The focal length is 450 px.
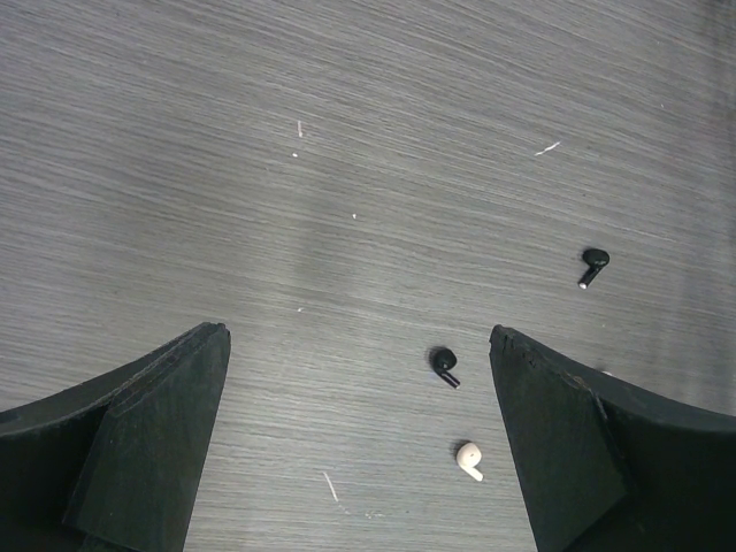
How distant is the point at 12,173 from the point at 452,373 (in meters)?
0.305

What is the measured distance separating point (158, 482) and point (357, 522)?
25.2 cm

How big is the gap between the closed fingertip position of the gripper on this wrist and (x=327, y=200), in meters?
0.169

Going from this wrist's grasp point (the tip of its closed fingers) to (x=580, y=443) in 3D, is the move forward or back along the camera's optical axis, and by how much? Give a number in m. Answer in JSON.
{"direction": "back", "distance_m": 0.061}

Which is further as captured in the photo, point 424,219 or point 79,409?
point 424,219

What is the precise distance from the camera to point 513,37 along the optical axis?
0.329 m

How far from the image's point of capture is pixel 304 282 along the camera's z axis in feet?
0.984

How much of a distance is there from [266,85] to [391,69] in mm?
86

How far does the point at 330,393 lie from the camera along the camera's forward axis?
1.007ft

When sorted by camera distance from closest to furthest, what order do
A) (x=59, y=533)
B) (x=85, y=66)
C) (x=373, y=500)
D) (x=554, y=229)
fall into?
(x=59, y=533) → (x=85, y=66) → (x=373, y=500) → (x=554, y=229)

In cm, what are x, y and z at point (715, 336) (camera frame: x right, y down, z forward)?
(29.9, 5.0, 38.4)

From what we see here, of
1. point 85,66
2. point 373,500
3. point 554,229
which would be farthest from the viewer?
point 554,229

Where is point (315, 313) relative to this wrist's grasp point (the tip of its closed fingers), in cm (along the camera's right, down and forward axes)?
(-3.2, 0.5, 15.3)

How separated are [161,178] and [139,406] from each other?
0.221 metres

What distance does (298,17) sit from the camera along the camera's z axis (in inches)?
11.53

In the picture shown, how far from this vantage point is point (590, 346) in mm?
355

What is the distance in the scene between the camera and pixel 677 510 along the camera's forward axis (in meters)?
0.061

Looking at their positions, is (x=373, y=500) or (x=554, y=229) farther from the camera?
(x=554, y=229)

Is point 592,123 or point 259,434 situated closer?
point 259,434

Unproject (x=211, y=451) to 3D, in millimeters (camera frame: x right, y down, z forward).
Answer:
(-102, 112, 290)

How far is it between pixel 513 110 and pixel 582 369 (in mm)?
277

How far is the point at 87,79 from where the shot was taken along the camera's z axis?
0.870 ft

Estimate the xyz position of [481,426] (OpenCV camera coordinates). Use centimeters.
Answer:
(8.3, 11.0, 33.5)

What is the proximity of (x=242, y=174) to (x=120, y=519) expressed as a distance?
0.771 ft

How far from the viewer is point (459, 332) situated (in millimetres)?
327

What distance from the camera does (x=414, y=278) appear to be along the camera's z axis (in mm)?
318

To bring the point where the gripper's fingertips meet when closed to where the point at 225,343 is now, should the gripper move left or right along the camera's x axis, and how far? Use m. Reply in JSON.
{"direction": "left", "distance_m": 0.044}
